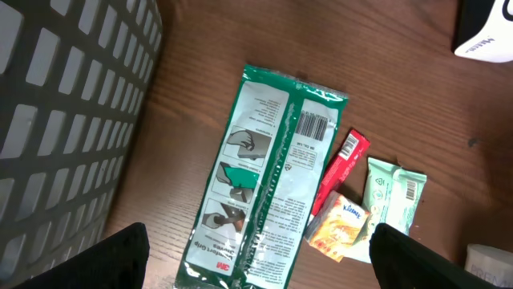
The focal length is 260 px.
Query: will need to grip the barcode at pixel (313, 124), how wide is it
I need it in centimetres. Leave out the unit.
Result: 3.4
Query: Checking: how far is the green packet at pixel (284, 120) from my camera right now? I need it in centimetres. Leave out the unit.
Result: 32.6
